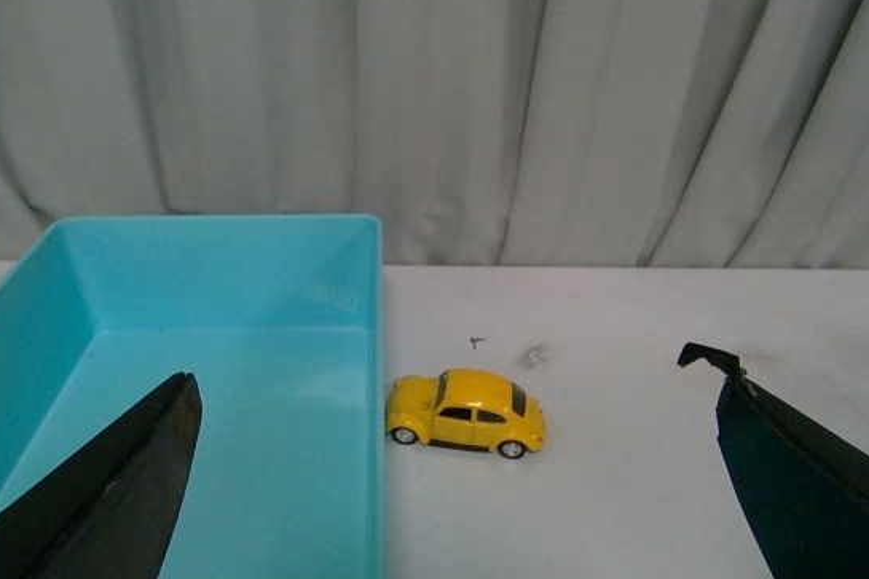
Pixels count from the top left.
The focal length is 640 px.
measured depth of the yellow beetle toy @ column 466, row 412 (meters) = 0.403
the yellow beetle toy @ column 466, row 412 left/right of gripper = right
